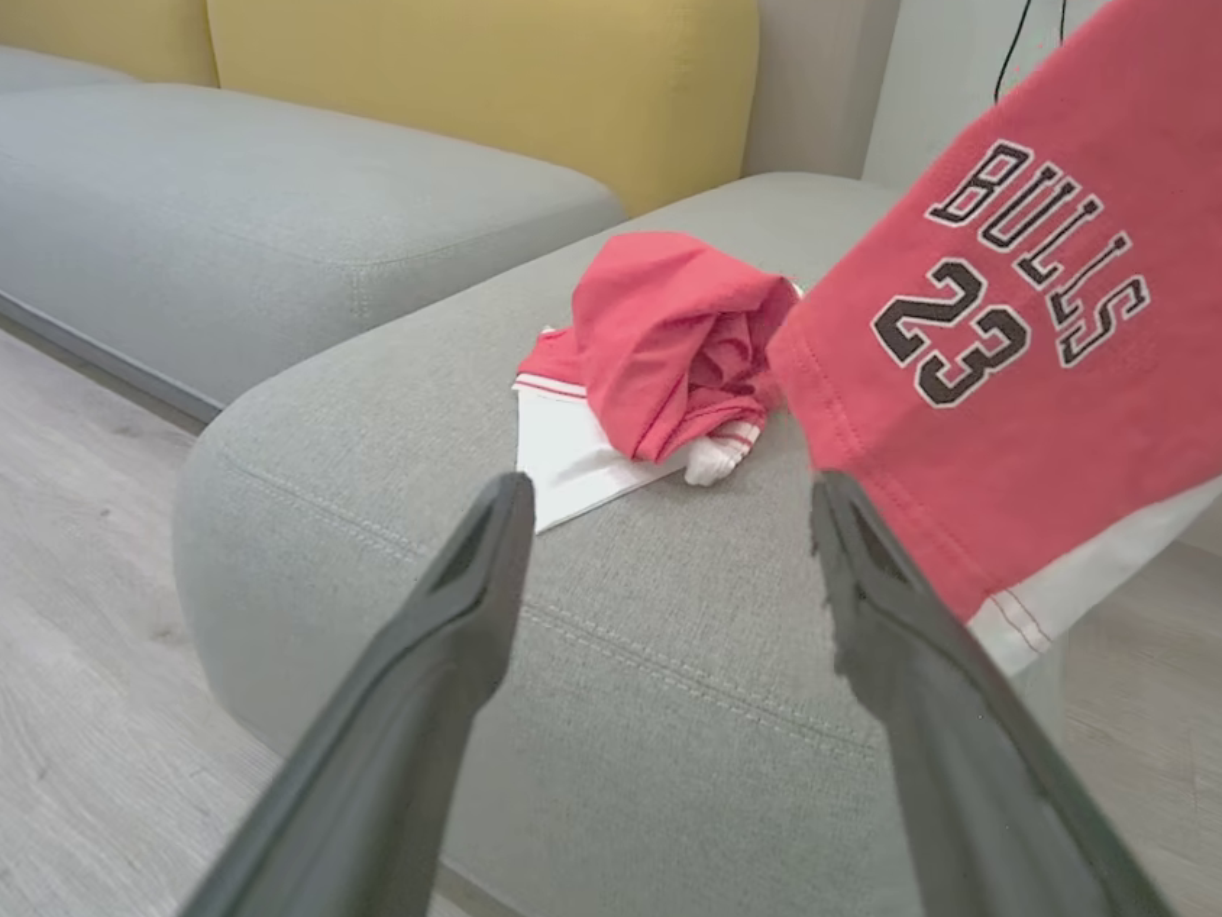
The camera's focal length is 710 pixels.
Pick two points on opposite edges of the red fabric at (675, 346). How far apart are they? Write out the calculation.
Real size ≈ 13.9 cm
Edge pixels: (581, 282), (768, 411)
Size in pixels = √((768 − 581)² + (411 − 282)²) = 227 px
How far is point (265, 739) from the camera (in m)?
0.499
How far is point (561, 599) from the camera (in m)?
0.362
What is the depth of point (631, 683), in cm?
34.1
